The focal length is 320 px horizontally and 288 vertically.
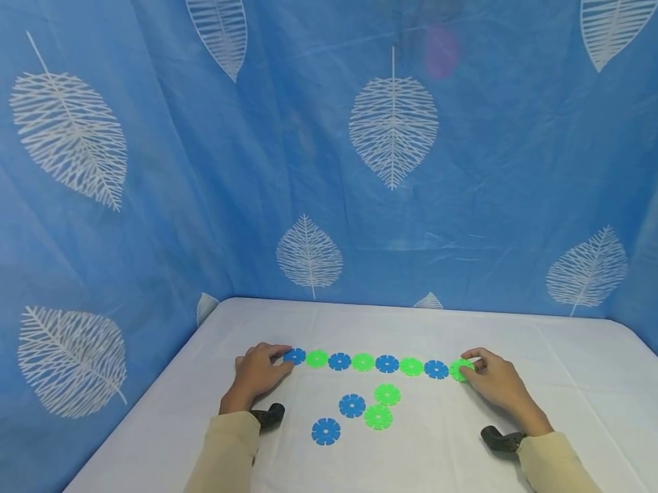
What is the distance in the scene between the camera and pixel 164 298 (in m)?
0.69

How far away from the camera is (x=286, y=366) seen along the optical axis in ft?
2.16

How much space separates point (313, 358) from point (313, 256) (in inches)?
10.20

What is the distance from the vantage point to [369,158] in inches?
25.11

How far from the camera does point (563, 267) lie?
0.68 m

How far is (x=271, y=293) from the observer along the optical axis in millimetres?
875

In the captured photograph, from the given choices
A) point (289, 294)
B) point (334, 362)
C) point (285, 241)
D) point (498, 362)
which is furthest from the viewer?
point (289, 294)

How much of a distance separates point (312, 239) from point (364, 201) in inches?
6.43

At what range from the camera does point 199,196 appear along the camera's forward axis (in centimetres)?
71.6

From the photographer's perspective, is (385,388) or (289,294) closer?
(385,388)

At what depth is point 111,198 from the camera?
0.55 meters

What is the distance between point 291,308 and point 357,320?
177 mm

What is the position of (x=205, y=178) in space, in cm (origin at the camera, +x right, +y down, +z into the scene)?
(-26.2, -16.2, 69.6)

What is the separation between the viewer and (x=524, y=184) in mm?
610

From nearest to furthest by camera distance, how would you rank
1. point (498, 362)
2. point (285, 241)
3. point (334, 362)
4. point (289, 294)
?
point (498, 362)
point (334, 362)
point (285, 241)
point (289, 294)

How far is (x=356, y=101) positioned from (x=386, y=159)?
13.0 centimetres

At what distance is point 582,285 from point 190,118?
91.0cm

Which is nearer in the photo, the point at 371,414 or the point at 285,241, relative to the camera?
the point at 371,414

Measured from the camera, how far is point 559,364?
0.61 m

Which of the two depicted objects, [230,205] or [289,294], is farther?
[289,294]

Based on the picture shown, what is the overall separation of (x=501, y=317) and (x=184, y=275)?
30.19 inches

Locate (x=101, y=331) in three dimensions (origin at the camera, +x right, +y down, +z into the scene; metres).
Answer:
(-0.377, 0.158, 0.547)

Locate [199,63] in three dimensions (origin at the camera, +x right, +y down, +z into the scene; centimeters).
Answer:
(-23.5, -36.8, 59.2)
